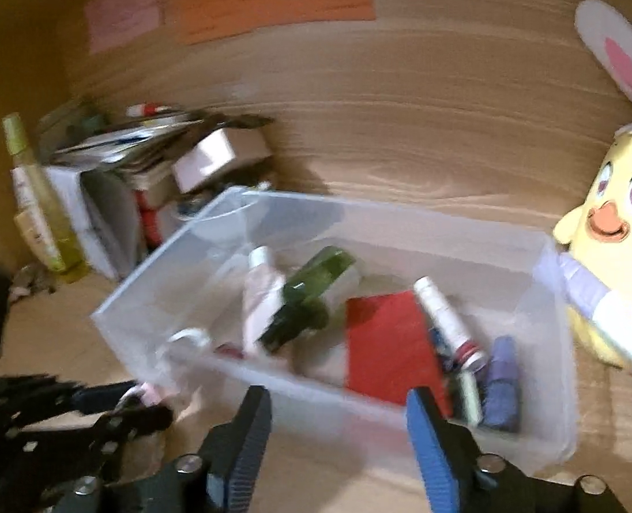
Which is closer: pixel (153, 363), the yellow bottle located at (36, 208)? Pixel (153, 363).
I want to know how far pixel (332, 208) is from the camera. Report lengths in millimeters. Approximately 267 millimeters.
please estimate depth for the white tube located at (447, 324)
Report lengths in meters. Approximately 0.226 meters.
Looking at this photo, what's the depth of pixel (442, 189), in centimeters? Approximately 32.3 centimeters.
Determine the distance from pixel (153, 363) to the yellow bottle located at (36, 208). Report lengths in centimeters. Approximately 26.7 centimeters.
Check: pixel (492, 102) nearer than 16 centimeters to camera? No.
